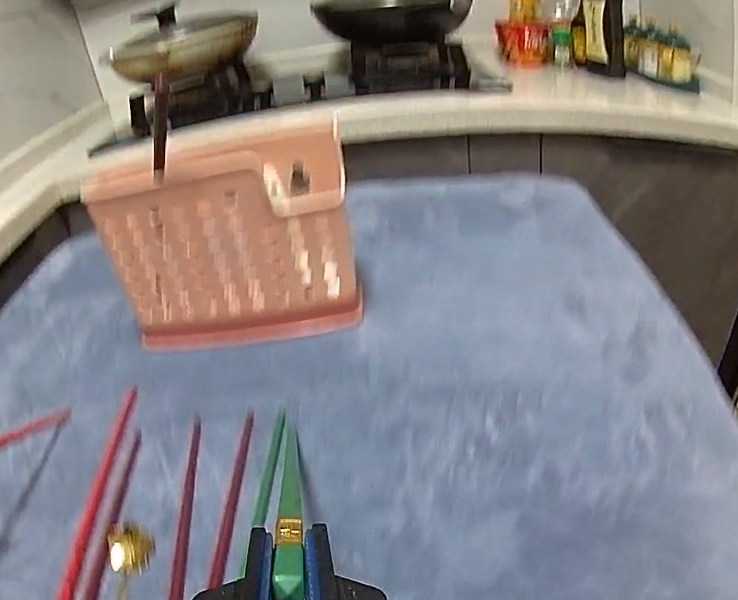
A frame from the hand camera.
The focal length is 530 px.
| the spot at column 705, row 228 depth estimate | 87.4 cm |
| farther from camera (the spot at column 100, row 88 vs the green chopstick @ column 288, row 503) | the spot at column 100, row 88 |
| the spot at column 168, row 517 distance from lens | 27.5 cm |
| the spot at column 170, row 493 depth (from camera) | 29.1 cm |
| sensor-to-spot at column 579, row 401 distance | 32.4 cm |
